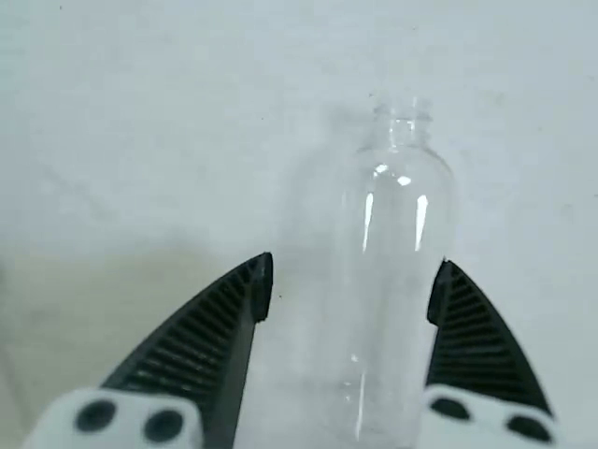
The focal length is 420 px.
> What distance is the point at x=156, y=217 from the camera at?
166 millimeters
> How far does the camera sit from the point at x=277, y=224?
173 millimeters
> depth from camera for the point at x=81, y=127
160 millimeters
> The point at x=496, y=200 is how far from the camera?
184 millimeters
